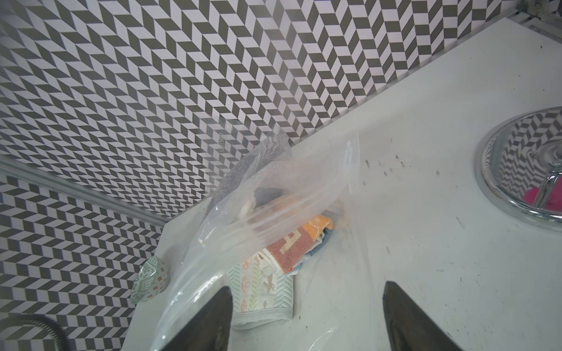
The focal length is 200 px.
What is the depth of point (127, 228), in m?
0.728
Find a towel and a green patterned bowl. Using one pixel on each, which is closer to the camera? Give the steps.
Towel: pixel (284, 254), depth ~ 34.4 cm
Green patterned bowl: pixel (153, 277), depth ~ 54.0 cm
Comparison: 34.4 < 54.0
Closer: towel
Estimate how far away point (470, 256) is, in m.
0.234
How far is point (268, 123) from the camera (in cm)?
51.8
